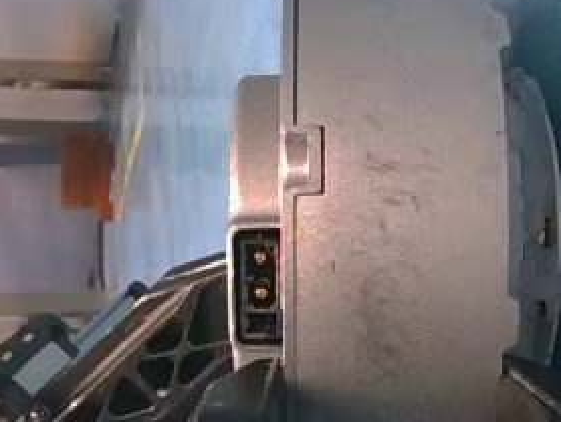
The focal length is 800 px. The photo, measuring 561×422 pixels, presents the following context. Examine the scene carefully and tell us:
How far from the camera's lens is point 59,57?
104.8 centimetres

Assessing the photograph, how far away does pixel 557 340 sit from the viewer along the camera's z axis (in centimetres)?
12.4

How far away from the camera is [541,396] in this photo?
0.081 metres

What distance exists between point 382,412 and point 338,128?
3.4 centimetres

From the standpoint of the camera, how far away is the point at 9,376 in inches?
7.81

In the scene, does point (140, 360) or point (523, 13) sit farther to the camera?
point (140, 360)

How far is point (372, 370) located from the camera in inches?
3.63

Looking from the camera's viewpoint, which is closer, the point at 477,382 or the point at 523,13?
the point at 477,382

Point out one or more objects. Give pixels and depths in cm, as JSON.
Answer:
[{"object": "housing", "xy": [396, 211], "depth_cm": 9.2}]

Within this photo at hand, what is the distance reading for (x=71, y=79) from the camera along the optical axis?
1075 millimetres

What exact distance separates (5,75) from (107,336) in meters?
0.957

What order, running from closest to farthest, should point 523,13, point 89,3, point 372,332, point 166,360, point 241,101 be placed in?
point 372,332, point 241,101, point 523,13, point 166,360, point 89,3

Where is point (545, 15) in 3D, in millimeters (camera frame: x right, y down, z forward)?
(44, -32, 133)

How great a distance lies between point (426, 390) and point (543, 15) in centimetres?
7.2

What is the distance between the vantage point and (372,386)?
9.3 centimetres

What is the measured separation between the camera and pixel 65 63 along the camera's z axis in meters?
1.064

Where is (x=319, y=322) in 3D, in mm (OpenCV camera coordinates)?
(5, 13, 92)
